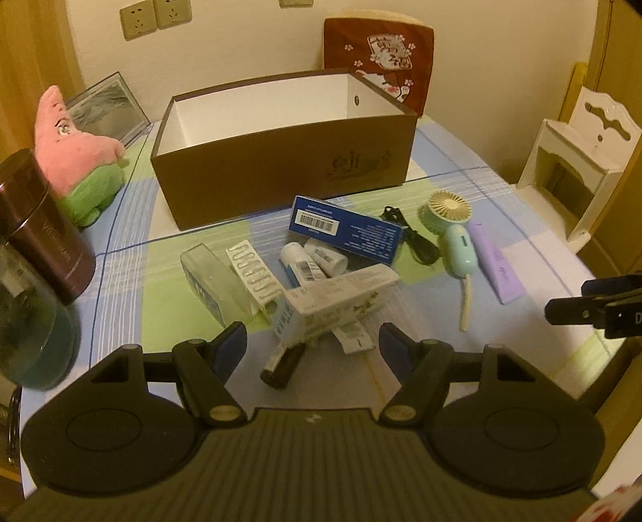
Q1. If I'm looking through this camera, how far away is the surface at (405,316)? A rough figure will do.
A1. about 295 mm

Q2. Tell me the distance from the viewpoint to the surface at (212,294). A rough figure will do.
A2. about 254 mm

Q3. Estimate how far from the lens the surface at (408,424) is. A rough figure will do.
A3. about 56 mm

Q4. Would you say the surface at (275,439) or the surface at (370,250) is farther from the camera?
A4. the surface at (370,250)

